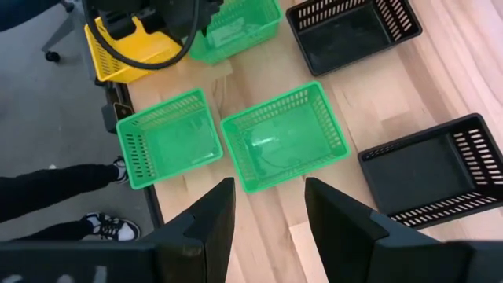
Where should a highlight box go to cover the green basket located at (168, 137), right or left?

left

Which way should a virtual pan shift the view, left or right, so that the black basket located at (434, 171) drifts toward the edge?

left

